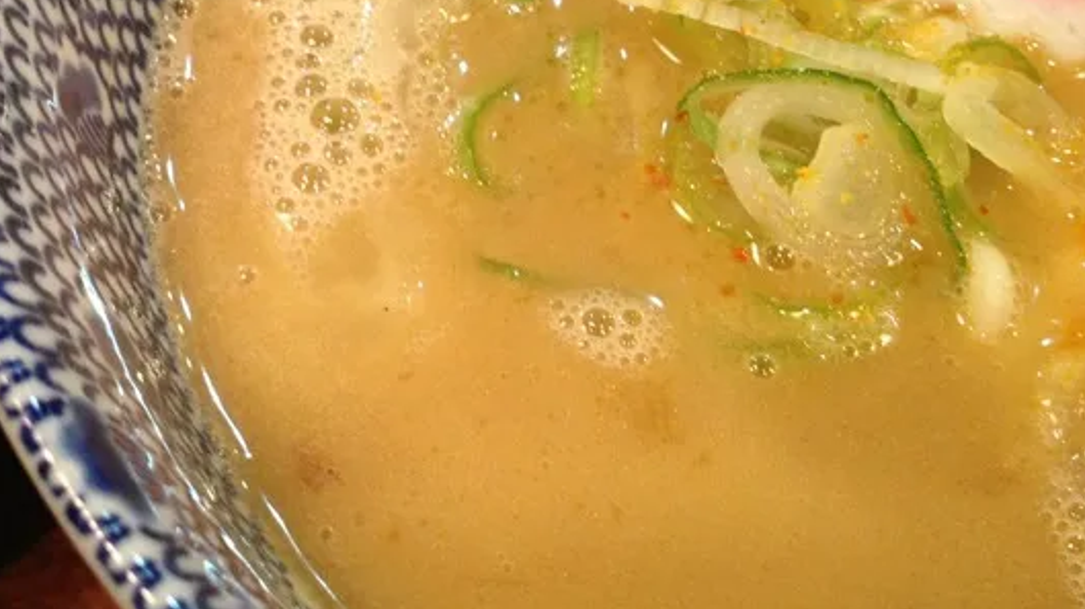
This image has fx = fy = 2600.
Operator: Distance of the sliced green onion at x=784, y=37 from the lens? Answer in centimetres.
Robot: Approximately 26.1 centimetres
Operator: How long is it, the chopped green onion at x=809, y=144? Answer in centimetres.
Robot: Approximately 3.0 centimetres
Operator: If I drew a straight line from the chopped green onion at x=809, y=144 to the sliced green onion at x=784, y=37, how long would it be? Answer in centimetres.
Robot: Approximately 1.2 centimetres
